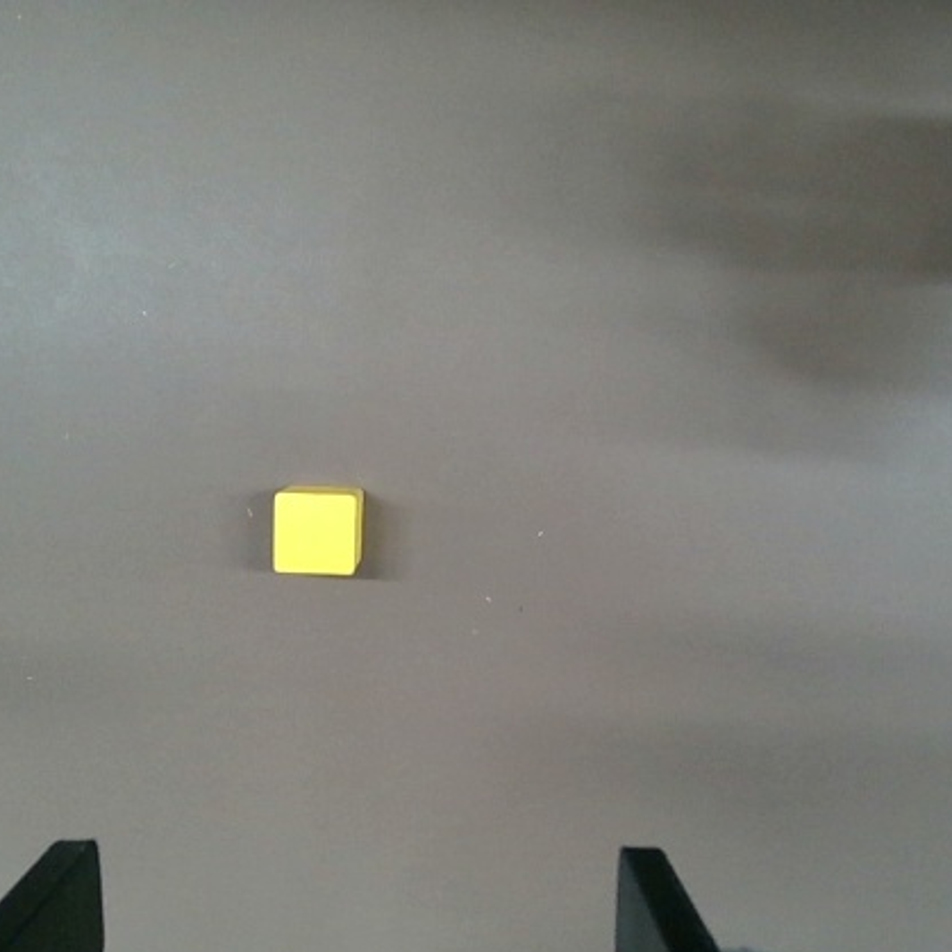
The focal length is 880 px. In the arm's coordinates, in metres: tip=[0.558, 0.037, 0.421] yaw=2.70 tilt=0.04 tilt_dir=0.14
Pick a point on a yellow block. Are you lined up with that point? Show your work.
Yellow block: at (316, 516)
Going straight down, the gripper lands at: (424, 550)
Offset right in the image ≈ -0.063 m
Offset up in the image ≈ 0.030 m
Image right, in the arm's axes = (cos(yaw), sin(yaw)) = (cos(2.70), sin(2.70)) = (-0.904, 0.427)
Image up, in the arm's axes = (-sin(yaw), cos(yaw)) = (-0.427, -0.904)
Move = offset right × image right + offset up × image up = -0.063 × (-0.904, 0.427) + 0.030 × (-0.427, -0.904) = (0.044, -0.054) m
Goal = tip + move = (0.558, 0.037) + (0.044, -0.054) = (0.602, -0.017) m
Length of the move = √(0.044² + (-0.054)²) = 0.070 m
Lined up (within 0.02 m)? 0.070 ≥ 0.02, so no
